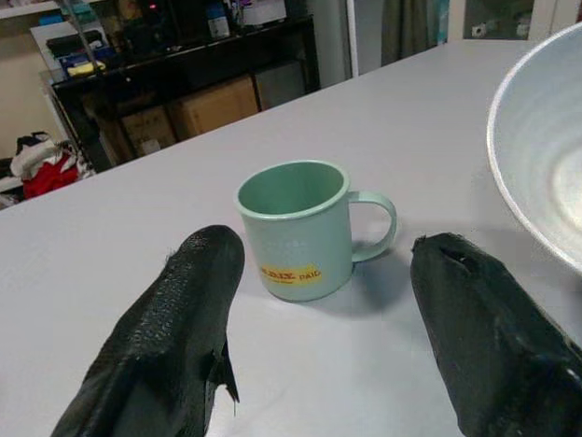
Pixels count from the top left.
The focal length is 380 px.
The distance between the lens and the spot at pixel (345, 148) is 48 centimeters.
The distance between the lens and the spot at pixel (381, 155) is 45 centimeters.
The distance between the lens and the spot at pixel (299, 178) is 30 centimeters.
The distance between the lens and the spot at pixel (125, 316) is 6 centimeters.
The distance between the lens and the spot at pixel (49, 322) is 31 centimeters.
The distance between the lens and the spot at pixel (463, 250) is 8 centimeters.
Looking through the camera, the spot at pixel (519, 303) is about 6 centimeters away.
The vector from the spot at pixel (299, 178) to the spot at pixel (125, 316) has a length of 24 centimeters.
